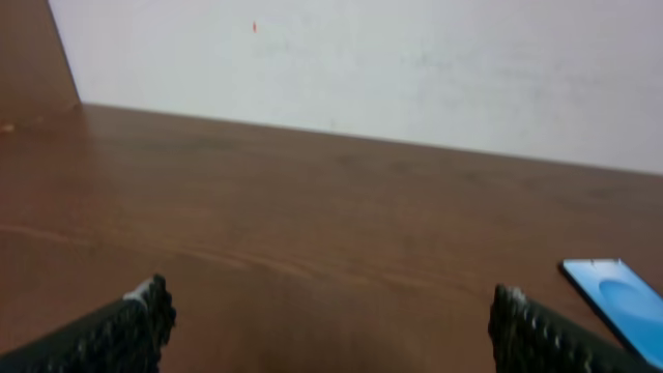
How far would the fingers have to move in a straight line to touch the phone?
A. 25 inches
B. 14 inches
B. 14 inches

